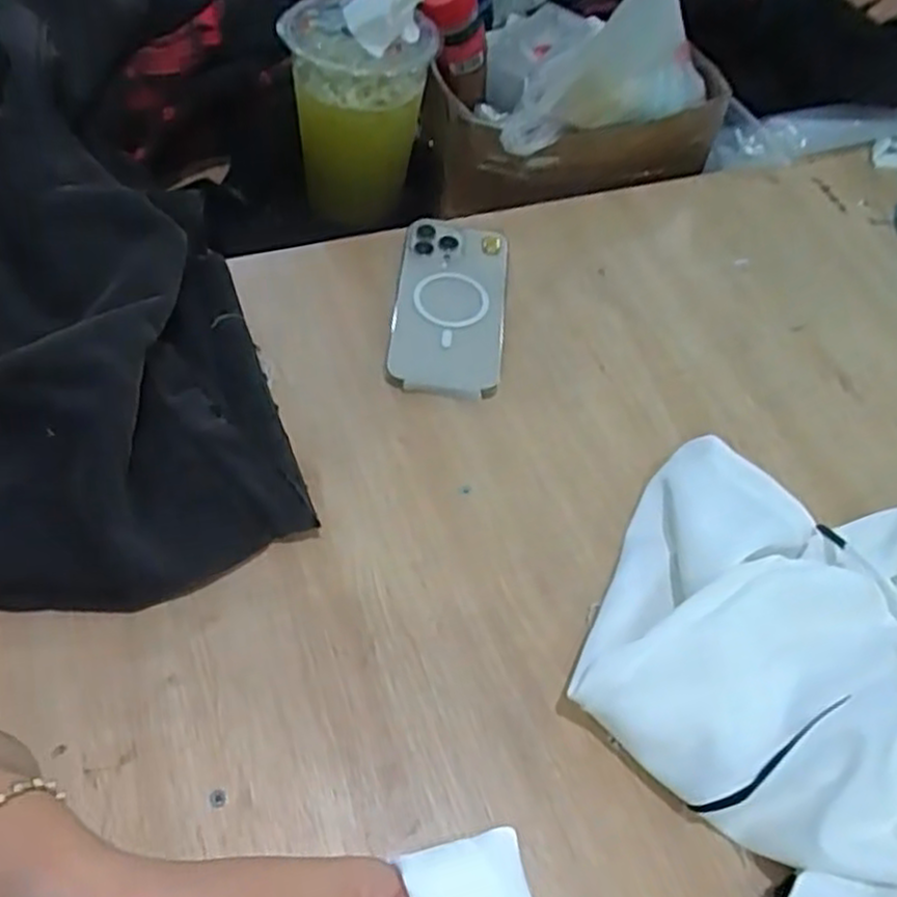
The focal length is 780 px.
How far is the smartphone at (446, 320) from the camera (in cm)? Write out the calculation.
Edges: (445, 221), (445, 394)
Physical size across the line of sight ≈ 12.4 cm
Size in the image = 394 - 221 = 173 px
Depth = focal length × physical size / size in the image = 780 × 12.4 / 173 = 55.9 cm
